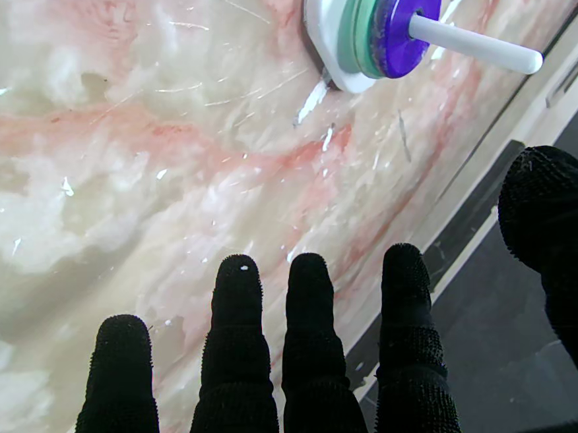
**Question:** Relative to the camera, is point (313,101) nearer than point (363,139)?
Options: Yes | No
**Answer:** Yes

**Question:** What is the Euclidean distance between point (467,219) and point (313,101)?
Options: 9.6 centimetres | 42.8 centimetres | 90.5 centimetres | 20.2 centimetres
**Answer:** 42.8 centimetres

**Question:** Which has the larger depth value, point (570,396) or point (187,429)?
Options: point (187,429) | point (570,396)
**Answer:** point (570,396)

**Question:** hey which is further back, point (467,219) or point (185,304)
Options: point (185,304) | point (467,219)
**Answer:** point (467,219)

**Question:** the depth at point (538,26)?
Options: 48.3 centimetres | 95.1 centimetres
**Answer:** 48.3 centimetres

